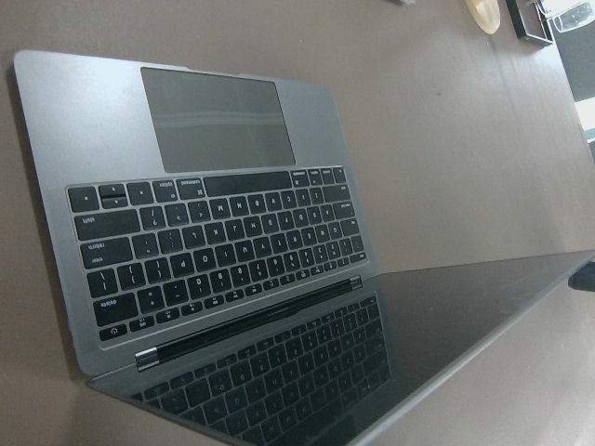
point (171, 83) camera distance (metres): 0.347
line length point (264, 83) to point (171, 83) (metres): 0.099
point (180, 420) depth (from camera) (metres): 0.167
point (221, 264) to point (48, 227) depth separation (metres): 0.073
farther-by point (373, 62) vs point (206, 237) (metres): 0.226
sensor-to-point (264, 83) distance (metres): 0.415
